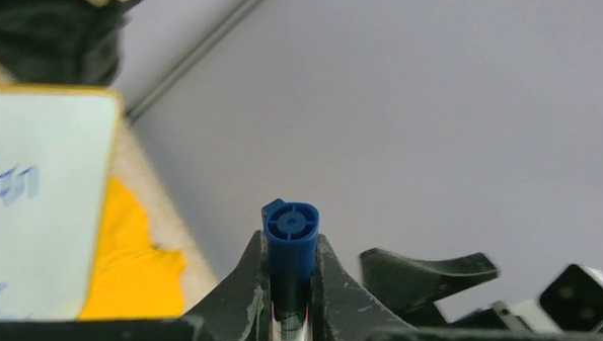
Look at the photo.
From this vantage point, how far off is the spot at pixel 547,242? (in mm) Tell me briefly.
Around 726 mm.
What's the straight distance from the spot at pixel 0,257 over to the spot at pixel 307,296? (in mm) Tell me briefly.
Around 364 mm, point to point.
Which is farther out, the spot at pixel 0,257 or the spot at pixel 303,12? Answer in a sentence.
The spot at pixel 303,12 is the more distant one.
Report the depth value at the spot at pixel 507,81. (in mm) Answer in a sentence.
The spot at pixel 507,81 sits about 769 mm away.
Which object has the greater depth, the spot at pixel 255,299 or the spot at pixel 307,296? Answer in a sentence.
My answer is the spot at pixel 307,296.
How far is the spot at pixel 291,216 from where the picture was taken? (in mm) Tell me briefly.
94 mm or so.
Report the point-to-point distance between the spot at pixel 255,299 and the spot at pixel 291,216. (in mm) Tell me briefly.
19 mm
Work out how far the spot at pixel 303,12 is from the spot at pixel 547,242. (in mm) Answer in a sentence.
I get 634 mm.
